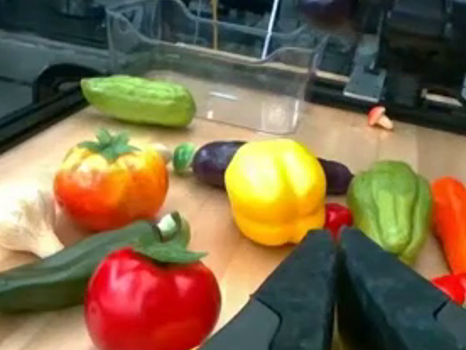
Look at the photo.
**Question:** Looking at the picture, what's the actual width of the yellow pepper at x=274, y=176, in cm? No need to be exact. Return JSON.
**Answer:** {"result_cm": 7}

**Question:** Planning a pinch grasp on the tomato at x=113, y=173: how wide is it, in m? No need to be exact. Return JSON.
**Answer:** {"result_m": 0.08}

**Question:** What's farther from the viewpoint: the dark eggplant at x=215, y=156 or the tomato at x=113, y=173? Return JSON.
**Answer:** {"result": "dark eggplant"}

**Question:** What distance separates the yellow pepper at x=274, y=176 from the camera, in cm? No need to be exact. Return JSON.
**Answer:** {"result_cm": 41}

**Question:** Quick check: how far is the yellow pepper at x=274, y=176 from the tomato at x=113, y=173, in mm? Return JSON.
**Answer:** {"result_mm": 115}

